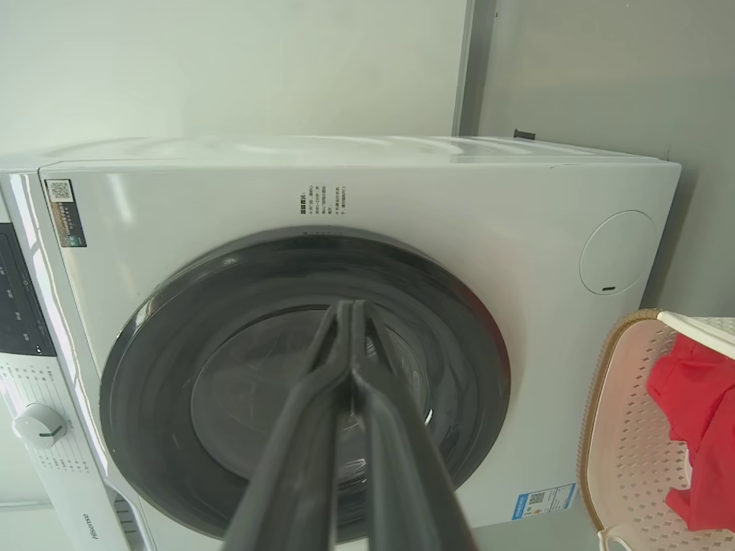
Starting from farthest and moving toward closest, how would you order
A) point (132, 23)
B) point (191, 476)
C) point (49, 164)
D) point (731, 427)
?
point (132, 23), point (191, 476), point (49, 164), point (731, 427)

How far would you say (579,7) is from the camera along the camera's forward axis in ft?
2.244

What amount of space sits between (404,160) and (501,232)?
135 mm

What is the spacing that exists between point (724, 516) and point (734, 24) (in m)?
0.508

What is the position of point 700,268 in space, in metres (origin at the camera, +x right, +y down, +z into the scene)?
(0.401, -0.009, 0.470)

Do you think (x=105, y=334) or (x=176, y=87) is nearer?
(x=105, y=334)

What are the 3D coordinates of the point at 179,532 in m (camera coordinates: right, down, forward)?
(-0.277, 0.378, 0.550)

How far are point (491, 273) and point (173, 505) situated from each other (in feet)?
1.644

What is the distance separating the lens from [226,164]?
15.52 inches

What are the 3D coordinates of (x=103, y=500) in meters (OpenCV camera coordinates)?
(-0.379, 0.322, 0.536)

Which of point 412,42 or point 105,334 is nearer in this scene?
point 105,334

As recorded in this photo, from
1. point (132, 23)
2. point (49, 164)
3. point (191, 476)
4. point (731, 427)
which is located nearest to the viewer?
point (731, 427)

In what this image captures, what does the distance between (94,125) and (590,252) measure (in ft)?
3.494

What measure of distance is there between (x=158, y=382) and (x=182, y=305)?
0.348 feet

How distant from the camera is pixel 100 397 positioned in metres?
0.423

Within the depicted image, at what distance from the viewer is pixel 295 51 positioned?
93.1cm

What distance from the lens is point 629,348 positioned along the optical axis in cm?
41.4

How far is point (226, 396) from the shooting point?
1.602ft

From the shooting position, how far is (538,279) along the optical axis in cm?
48.3

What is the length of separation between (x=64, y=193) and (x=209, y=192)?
0.132m

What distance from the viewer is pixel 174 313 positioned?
40.5 cm

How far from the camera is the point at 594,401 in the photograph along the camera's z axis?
0.443m

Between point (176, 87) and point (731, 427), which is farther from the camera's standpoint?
point (176, 87)
